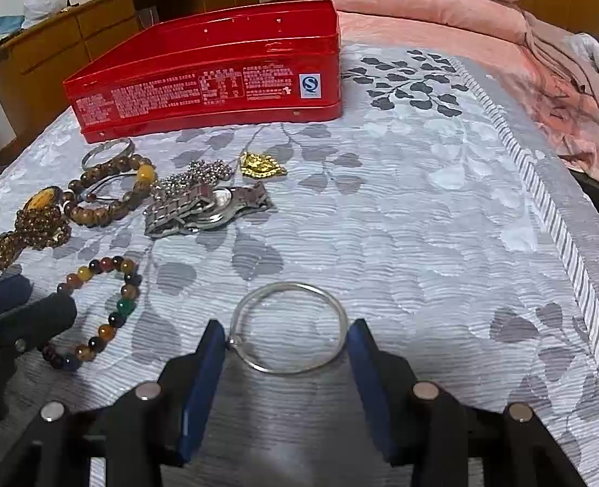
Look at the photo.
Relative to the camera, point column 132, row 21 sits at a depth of 52.8 in.
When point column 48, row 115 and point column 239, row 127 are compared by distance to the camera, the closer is point column 239, row 127.
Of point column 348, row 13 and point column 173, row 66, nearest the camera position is point column 173, row 66.
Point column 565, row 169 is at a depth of 7.6 in.
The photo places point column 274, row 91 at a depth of 8.8 in.
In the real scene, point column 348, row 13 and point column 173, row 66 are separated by 31.0 in, point to point.
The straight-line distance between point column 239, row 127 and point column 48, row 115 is 59.6 in.
